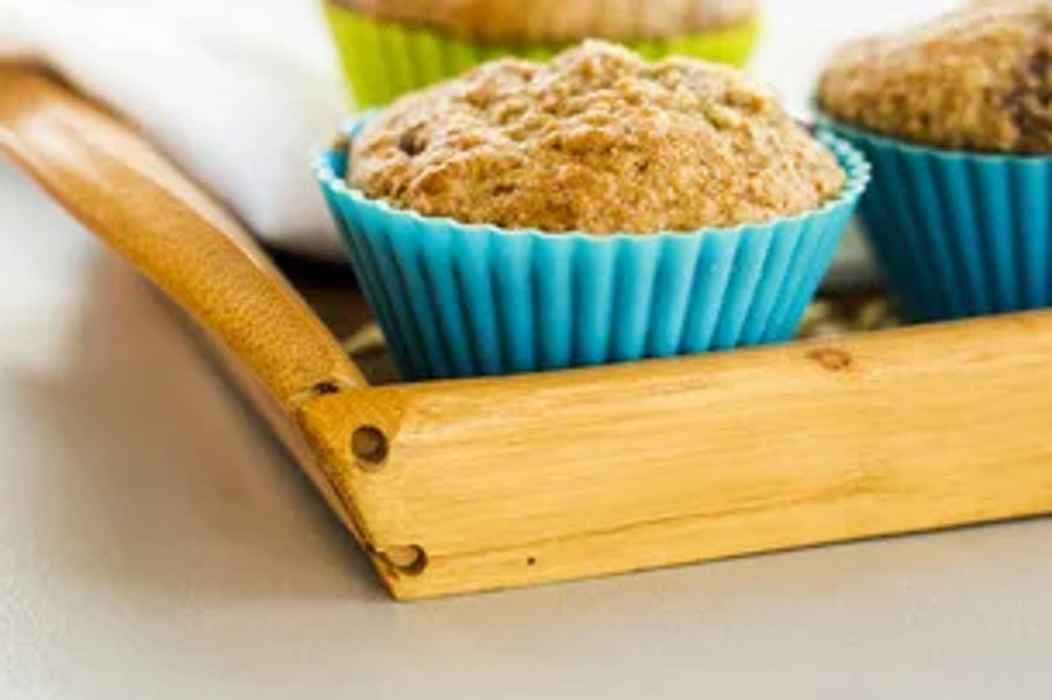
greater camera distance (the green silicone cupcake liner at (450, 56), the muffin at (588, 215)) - the green silicone cupcake liner
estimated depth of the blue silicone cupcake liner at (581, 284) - 19.6 inches
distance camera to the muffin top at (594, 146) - 20.2 inches
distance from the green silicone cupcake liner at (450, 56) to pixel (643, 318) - 4.9 inches
